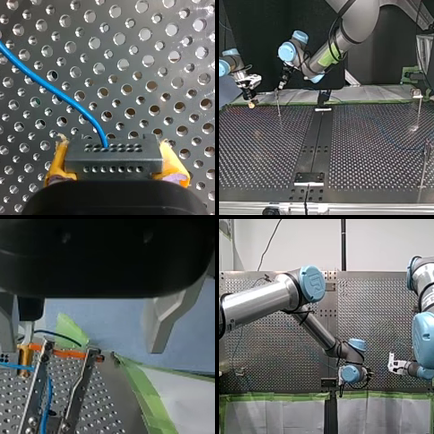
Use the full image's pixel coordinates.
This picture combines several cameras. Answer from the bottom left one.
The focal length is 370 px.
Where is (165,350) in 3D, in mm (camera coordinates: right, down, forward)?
(123, 52, 813)

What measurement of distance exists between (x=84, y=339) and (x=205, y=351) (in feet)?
0.921

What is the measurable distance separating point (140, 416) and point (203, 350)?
0.385 m

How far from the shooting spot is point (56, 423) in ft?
0.685

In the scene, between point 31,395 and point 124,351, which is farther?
point 124,351

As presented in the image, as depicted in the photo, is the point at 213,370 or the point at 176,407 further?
the point at 213,370

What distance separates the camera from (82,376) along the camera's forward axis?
203 mm

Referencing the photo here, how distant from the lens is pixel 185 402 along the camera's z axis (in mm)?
601

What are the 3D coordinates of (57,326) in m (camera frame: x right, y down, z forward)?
(-0.100, 0.000, 0.742)

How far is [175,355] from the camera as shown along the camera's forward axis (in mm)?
807

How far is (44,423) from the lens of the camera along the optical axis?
0.671 ft

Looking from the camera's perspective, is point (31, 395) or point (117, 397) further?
point (117, 397)

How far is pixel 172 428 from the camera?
0.502 m

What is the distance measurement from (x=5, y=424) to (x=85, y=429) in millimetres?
96

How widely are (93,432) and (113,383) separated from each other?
0.514ft

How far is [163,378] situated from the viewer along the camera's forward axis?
0.679 metres

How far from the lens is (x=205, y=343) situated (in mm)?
878
